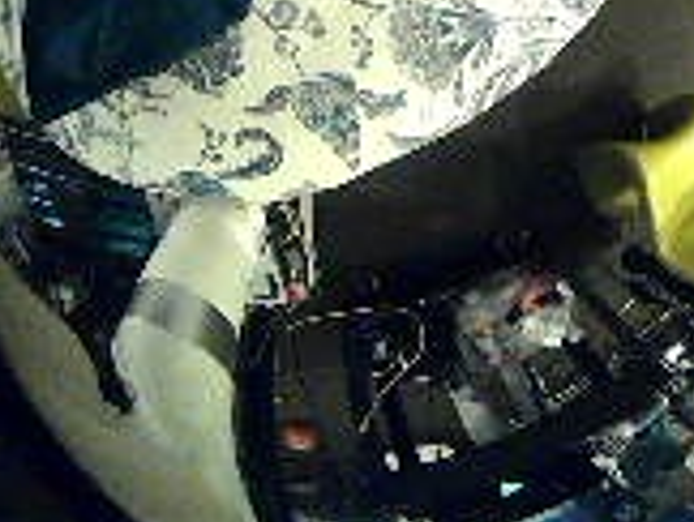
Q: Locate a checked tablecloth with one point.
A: I don't see a checked tablecloth.
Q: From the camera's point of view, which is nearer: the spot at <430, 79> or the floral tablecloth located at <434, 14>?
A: The floral tablecloth located at <434, 14> is closest.
